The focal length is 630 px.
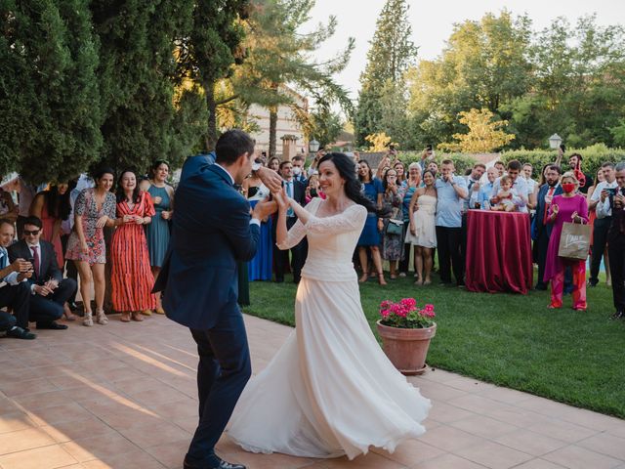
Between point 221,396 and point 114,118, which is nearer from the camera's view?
point 221,396

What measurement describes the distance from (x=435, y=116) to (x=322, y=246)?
1858 inches

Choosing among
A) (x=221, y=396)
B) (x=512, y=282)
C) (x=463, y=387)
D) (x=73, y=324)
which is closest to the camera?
(x=221, y=396)

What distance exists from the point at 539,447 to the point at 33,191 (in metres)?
7.50

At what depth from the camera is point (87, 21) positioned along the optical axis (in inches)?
256

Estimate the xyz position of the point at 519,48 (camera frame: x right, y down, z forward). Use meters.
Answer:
(15.75, -14.19, 47.94)

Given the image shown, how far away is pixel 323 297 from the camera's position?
13.4ft

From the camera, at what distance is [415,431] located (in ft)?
12.7

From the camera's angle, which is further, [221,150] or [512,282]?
[512,282]

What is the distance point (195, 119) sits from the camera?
9.05 metres

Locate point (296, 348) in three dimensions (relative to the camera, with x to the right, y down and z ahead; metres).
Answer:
(-0.11, 0.76, 4.20)

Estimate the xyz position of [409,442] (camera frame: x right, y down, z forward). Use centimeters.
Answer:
(66, 142, 429)

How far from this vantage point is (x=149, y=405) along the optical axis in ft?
16.0

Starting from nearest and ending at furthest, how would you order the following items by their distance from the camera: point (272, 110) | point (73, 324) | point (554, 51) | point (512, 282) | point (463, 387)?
point (463, 387), point (73, 324), point (512, 282), point (272, 110), point (554, 51)

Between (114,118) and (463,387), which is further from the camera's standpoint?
(114,118)

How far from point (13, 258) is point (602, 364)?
6.32 meters

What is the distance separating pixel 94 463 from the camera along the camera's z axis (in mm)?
3801

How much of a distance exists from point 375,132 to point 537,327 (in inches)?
1772

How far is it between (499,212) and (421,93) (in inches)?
1703

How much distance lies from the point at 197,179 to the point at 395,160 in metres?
9.70

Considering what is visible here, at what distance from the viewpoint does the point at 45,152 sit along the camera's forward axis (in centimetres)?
657

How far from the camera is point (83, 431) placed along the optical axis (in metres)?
4.32

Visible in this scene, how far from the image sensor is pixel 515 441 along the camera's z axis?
14.3ft
